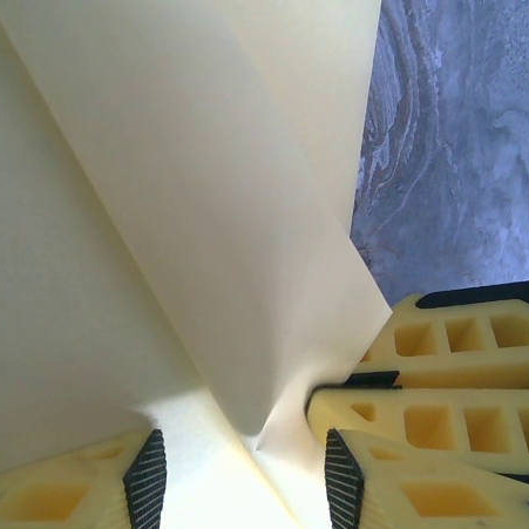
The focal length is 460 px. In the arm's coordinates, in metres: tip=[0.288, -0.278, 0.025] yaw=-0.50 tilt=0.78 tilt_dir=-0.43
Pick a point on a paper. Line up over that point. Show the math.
Paper: at (93, 235)
Spot straight below the gripper: (201, 423)
Error right in the picture ~ -0.021 m
Error up in the picture ~ 0.048 m
Picture right, in the arm's axes = (cos(yaw), sin(yaw)) = (cos(-0.50), sin(-0.50)) = (0.878, -0.479)
Picture up, in the arm's axes = (-sin(yaw), cos(yaw)) = (0.479, 0.878)
Move = error right * picture right + error up * picture up = -0.021 * (0.878, -0.479) + 0.048 * (0.479, 0.878) = (0.005, 0.052) m
New position = tip + move = (0.288, -0.278) + (0.005, 0.052) = (0.293, -0.226) m
Distance to move = sqrt(0.005**2 + 0.052**2) = 0.052 m
Already lined up (within 0.02 m)? 0.052 >= 0.02, so no
